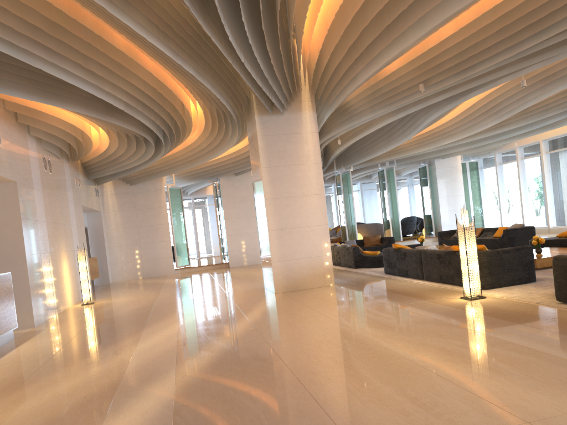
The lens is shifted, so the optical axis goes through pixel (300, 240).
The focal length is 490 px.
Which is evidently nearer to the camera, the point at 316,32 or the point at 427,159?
the point at 316,32

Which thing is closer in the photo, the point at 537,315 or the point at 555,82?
the point at 537,315

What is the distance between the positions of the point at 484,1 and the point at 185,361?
6.10m

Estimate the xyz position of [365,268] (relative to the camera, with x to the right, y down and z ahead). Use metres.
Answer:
(1.70, 0.71, 12.78)

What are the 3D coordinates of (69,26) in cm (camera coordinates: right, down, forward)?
(-270, -251, 575)

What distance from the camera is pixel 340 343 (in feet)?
16.8

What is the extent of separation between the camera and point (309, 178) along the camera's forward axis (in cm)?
988

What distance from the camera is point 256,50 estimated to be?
6.71m

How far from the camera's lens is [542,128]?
1600 cm

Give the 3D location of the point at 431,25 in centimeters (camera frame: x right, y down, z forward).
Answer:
(160, -264, 600)

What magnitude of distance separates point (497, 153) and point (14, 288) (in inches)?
739

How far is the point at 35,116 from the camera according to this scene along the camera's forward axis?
924cm

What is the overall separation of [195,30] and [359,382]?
4998 mm

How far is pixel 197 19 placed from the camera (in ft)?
16.7

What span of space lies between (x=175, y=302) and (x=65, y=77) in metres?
4.97

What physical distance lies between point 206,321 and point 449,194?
16.3 meters

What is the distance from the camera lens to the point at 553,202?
1832cm

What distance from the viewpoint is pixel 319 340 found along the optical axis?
5344 mm

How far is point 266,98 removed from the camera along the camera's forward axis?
903 cm

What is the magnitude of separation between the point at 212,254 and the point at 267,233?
17216 millimetres

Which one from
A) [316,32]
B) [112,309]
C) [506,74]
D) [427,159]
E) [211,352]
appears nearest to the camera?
[211,352]

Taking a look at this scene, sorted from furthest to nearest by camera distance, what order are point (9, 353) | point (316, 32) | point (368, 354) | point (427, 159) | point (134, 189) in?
point (427, 159)
point (134, 189)
point (316, 32)
point (9, 353)
point (368, 354)
